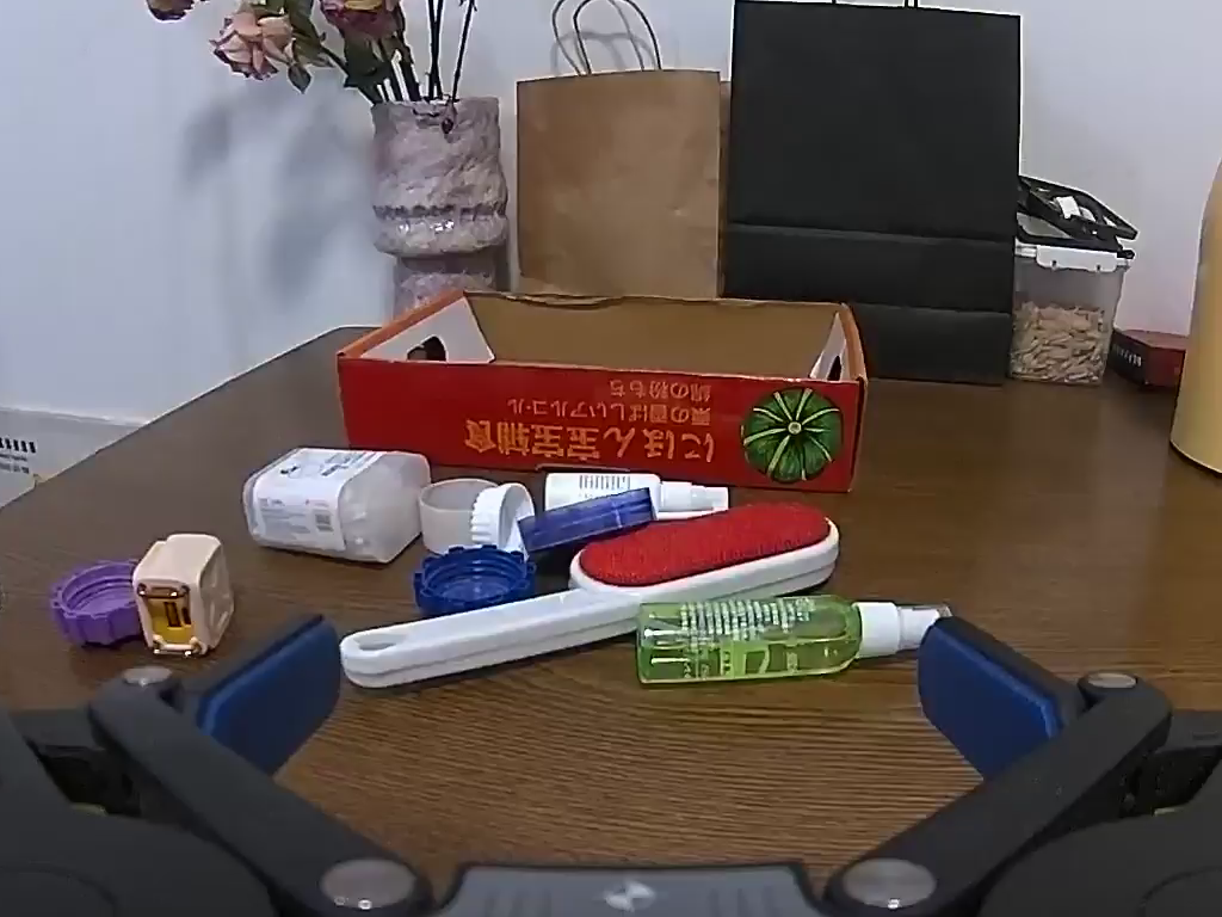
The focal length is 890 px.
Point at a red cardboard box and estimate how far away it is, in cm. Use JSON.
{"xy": [602, 429], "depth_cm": 52.6}
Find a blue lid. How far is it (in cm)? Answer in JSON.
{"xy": [473, 582], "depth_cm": 38.9}
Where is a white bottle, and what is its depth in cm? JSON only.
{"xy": [335, 504], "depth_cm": 41.2}
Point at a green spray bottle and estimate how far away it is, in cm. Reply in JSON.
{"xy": [775, 635], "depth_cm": 33.0}
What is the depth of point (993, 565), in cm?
42.8
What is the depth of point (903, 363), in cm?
74.7
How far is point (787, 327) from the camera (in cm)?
71.3
